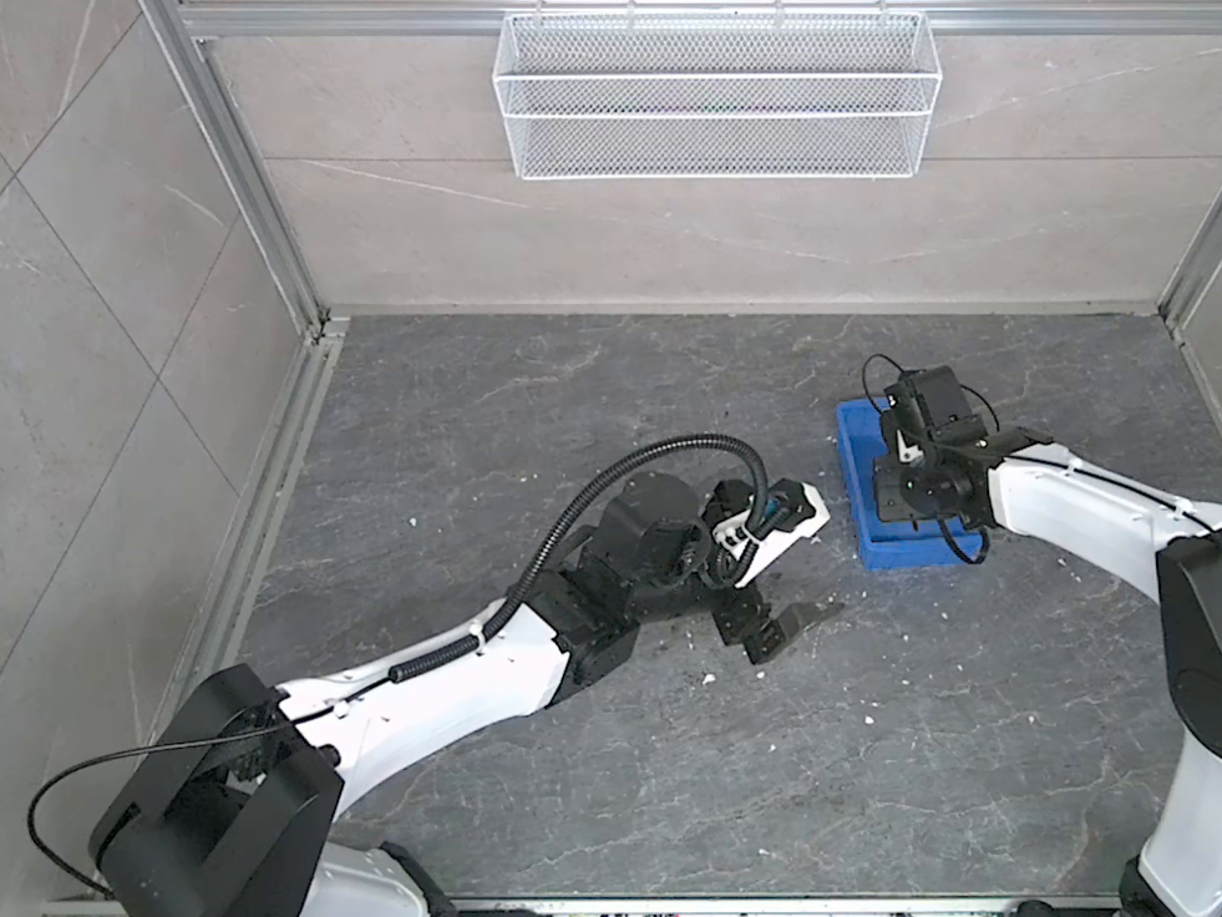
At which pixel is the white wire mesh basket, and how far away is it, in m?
(777, 107), 0.901 m
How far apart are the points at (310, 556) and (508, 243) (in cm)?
45.5
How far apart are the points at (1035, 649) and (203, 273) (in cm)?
99.7
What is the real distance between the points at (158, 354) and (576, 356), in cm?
47.0
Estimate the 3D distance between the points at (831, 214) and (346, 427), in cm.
66.2
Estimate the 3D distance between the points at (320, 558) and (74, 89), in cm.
51.2
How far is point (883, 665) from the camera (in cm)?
92.0
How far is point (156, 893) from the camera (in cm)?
43.0
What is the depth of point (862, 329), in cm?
121.7
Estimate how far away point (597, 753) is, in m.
0.86
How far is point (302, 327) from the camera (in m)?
1.26
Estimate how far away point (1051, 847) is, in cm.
81.2
